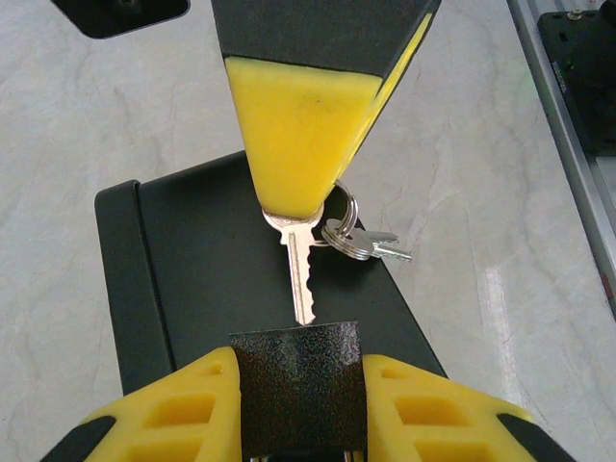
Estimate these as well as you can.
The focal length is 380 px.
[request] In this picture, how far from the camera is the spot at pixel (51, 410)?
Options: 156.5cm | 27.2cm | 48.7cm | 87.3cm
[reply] 27.2cm
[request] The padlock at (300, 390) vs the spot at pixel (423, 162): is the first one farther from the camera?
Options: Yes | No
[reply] No
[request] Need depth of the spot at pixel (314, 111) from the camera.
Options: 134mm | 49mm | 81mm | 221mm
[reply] 81mm
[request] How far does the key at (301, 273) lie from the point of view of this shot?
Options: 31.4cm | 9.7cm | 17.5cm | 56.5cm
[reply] 9.7cm
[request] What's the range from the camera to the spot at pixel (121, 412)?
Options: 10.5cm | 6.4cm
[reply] 6.4cm
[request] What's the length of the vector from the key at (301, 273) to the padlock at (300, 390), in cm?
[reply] 2.8cm
